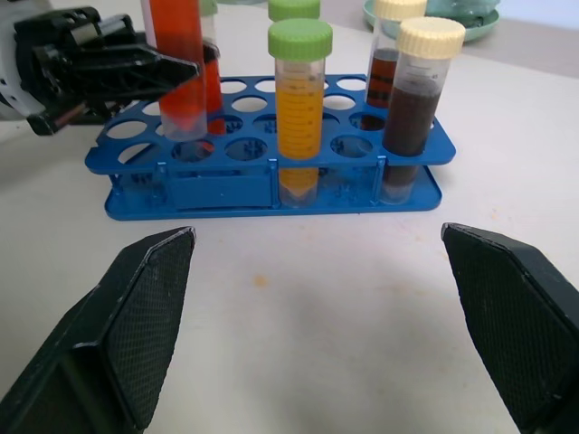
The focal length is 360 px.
> Are the camera and the surface at (x=267, y=325) less than 10 inches apart? Write 1 for yes and 0 for no.
1
> How far back from the lens is the surface at (x=342, y=266)?
Around 8.7 inches.
> What depth does the camera see the surface at (x=425, y=192) at?
Around 10.4 inches.
> which of the surface at (x=266, y=352) and the surface at (x=361, y=152) does the camera see from farther away
The surface at (x=361, y=152).
> What's the distance from my viewpoint to the surface at (x=37, y=52)?
Around 7.1 inches.
> The surface at (x=293, y=325) is less than 5 inches from camera, true? Write 1 for yes and 0 for no.
0
